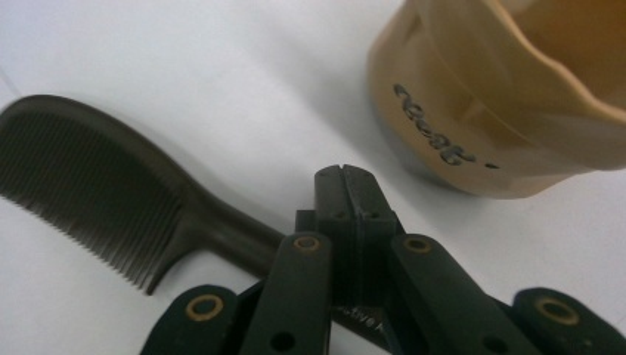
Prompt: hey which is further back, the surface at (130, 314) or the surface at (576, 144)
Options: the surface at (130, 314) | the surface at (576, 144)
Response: the surface at (130, 314)

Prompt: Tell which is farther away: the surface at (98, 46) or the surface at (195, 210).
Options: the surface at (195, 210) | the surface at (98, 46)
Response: the surface at (98, 46)

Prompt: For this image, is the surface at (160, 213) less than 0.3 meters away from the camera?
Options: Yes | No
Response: Yes

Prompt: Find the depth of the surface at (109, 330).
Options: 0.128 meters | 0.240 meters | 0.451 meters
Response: 0.128 meters

